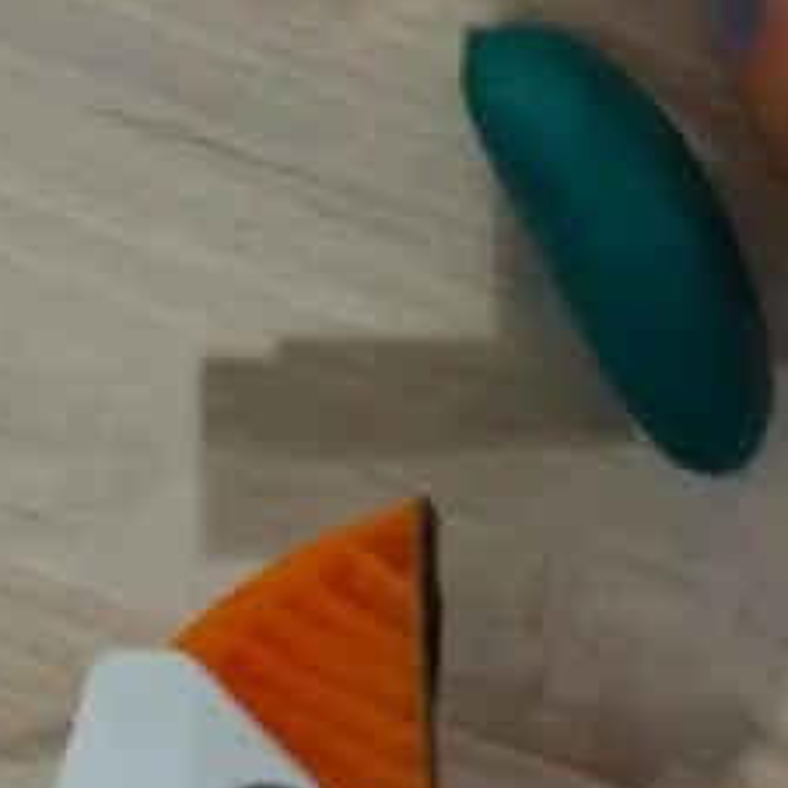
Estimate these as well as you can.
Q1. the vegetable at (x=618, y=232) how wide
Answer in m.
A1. 0.032 metres

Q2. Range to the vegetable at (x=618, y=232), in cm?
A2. 21.5 centimetres

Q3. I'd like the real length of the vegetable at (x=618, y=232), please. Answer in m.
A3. 0.088 metres

